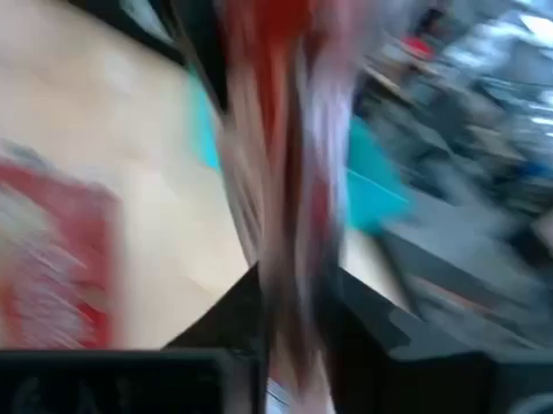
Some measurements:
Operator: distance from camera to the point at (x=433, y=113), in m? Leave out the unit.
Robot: 3.311
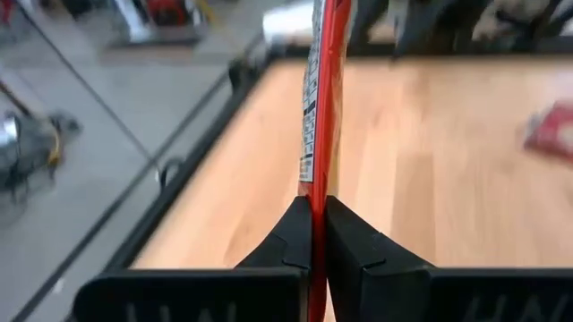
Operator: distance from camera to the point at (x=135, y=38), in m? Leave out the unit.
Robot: 4.045
